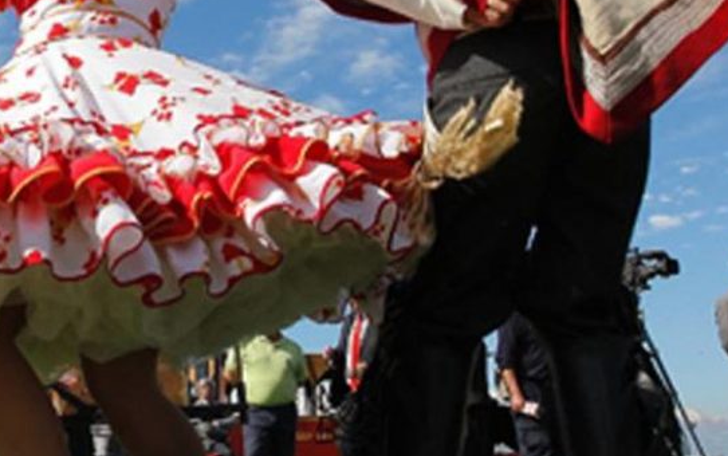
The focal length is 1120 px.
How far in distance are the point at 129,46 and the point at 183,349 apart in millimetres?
787

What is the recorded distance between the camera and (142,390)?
2.74 m

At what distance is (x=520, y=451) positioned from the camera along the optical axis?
9585 mm

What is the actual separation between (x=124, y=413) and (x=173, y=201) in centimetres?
73

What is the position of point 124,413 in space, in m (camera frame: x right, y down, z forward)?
(-0.58, 0.44, 2.72)

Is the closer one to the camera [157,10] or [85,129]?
[85,129]

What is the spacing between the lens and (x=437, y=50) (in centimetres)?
256

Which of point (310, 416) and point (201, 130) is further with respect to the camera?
point (310, 416)

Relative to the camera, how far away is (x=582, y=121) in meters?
2.22

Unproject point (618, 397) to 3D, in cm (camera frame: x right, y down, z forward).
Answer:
(57, 37, 252)

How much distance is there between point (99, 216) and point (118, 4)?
105 cm

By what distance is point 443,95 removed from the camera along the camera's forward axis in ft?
8.01

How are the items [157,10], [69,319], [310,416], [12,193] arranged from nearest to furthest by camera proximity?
[12,193]
[69,319]
[157,10]
[310,416]

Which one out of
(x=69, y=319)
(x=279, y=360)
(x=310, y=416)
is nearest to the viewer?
(x=69, y=319)

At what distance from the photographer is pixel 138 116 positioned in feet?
8.15

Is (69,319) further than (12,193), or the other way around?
(69,319)

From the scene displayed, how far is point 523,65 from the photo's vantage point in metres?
2.35

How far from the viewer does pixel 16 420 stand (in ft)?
7.63

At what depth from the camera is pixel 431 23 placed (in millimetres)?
2392

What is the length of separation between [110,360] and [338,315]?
572 millimetres

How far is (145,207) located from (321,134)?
1.32ft

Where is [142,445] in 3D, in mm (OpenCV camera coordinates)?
(-530, 519, 2720)

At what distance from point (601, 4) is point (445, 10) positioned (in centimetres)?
33
